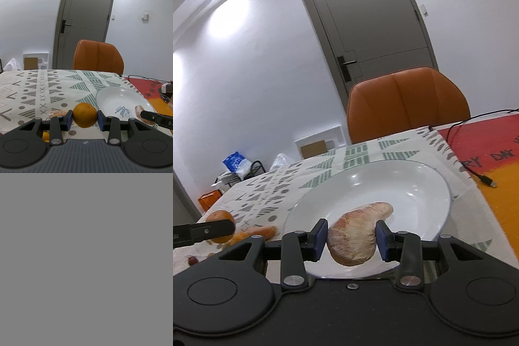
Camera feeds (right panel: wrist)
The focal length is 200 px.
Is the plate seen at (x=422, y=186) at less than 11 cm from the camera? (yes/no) No.
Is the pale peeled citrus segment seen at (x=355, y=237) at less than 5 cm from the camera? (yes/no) No.
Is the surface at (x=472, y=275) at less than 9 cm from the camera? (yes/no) Yes.
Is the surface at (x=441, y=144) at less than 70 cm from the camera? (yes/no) Yes.
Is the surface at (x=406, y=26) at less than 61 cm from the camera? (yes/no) No.
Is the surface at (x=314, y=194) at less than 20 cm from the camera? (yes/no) No.
